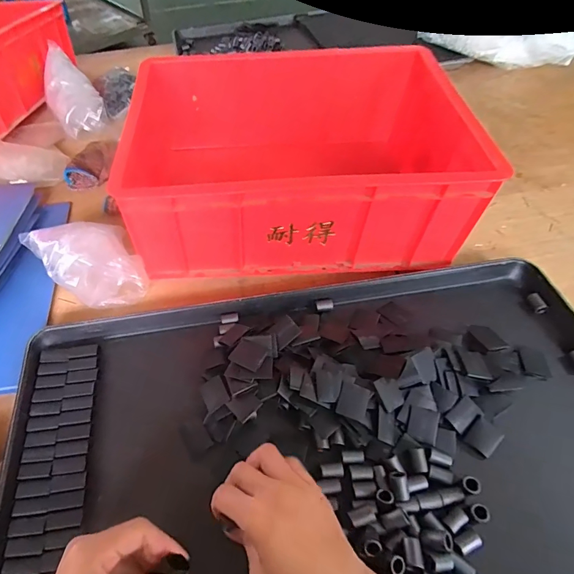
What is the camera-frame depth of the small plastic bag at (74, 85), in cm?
74.2
